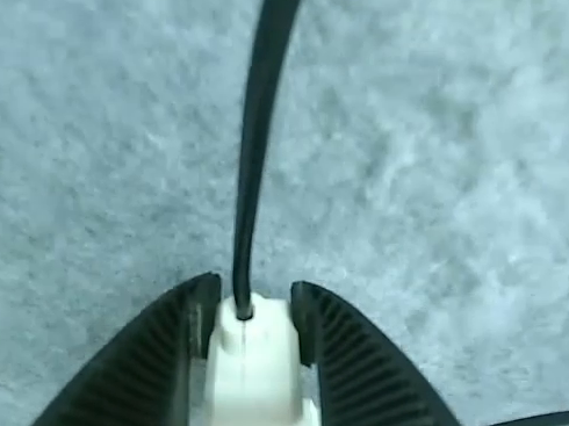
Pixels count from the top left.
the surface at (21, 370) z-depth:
0.16 m
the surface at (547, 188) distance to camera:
0.12 m
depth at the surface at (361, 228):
0.13 m
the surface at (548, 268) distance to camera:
0.14 m
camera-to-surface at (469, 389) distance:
0.16 m
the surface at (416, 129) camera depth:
0.12 m
